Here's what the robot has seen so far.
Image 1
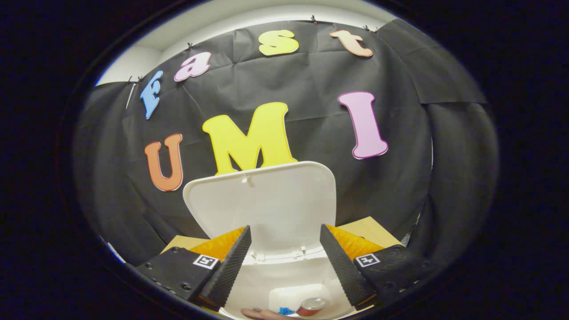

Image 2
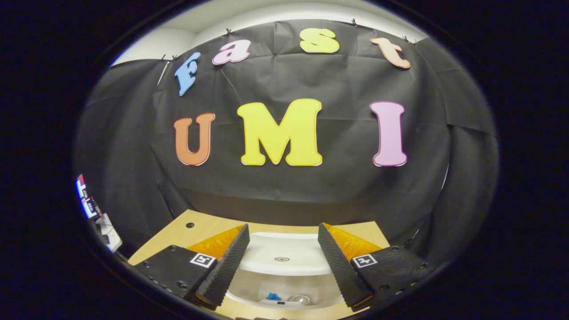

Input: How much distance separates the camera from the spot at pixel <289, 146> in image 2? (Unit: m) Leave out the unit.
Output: 0.555
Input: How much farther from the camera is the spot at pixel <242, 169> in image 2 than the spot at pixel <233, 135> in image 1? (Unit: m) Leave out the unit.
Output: 0.112
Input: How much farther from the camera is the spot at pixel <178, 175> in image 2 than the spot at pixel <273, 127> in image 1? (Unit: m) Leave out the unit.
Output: 0.185
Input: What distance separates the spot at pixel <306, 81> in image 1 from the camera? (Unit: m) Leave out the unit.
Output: 0.469
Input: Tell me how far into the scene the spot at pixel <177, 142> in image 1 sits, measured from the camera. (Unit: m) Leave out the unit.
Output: 0.498
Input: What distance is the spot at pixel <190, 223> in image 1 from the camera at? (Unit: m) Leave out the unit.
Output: 0.552
